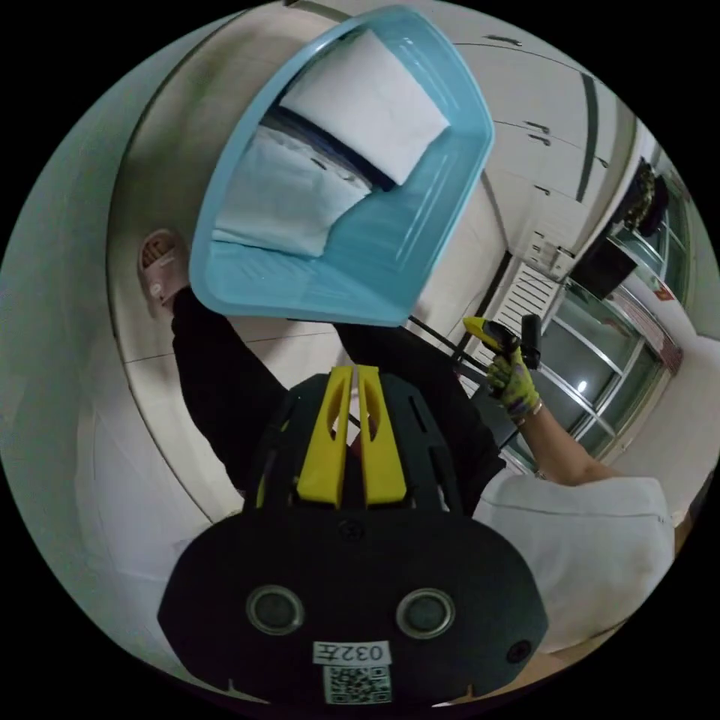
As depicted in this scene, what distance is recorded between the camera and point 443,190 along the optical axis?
0.28 m

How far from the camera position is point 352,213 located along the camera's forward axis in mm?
386

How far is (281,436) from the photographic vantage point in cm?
7.7

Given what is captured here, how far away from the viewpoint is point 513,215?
0.87m

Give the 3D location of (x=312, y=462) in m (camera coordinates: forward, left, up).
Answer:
(0.070, 0.018, -0.034)

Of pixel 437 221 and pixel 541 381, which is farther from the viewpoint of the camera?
pixel 541 381

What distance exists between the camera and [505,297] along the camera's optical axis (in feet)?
5.74

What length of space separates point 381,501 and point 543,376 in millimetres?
2745

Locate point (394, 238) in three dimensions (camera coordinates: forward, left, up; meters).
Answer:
(0.351, -0.062, 0.241)

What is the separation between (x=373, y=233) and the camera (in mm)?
371

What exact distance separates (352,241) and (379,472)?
1.479ft

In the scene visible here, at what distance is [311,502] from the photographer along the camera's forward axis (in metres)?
0.06

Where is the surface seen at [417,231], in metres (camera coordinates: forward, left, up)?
(0.324, -0.101, 0.243)

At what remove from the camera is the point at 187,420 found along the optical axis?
474mm

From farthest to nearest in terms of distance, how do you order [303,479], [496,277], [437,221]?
[496,277], [437,221], [303,479]

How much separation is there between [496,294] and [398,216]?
6.646ft

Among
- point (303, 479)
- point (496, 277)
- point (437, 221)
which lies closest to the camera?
point (303, 479)

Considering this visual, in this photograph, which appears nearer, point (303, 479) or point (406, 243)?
point (303, 479)

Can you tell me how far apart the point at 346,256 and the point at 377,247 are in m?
0.07

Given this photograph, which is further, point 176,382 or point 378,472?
point 176,382

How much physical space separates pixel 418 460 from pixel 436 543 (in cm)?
3.1

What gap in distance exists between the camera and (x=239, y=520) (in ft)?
0.15

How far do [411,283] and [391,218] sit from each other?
141 mm
